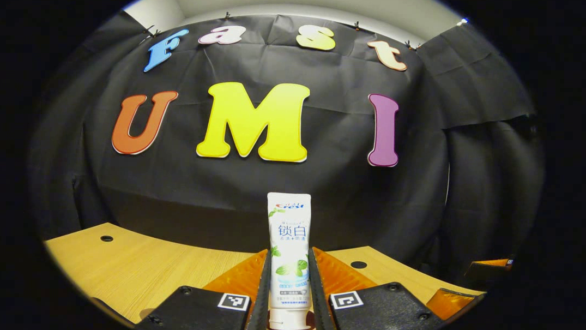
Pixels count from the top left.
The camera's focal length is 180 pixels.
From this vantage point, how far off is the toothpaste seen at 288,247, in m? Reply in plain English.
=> I'd estimate 0.117 m.
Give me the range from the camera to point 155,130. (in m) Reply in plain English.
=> About 0.436 m from the camera.
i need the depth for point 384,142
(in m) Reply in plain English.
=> Looks like 0.550 m.
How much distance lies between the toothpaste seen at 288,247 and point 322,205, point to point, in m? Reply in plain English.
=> roughly 0.414 m
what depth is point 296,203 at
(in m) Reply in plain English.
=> Roughly 0.138 m from the viewpoint.
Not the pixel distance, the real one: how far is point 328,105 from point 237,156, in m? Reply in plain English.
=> Best guess: 0.354 m.
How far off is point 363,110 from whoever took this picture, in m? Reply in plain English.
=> The camera is 0.560 m from point 363,110.
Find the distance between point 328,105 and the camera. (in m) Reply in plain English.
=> Approximately 0.557 m.
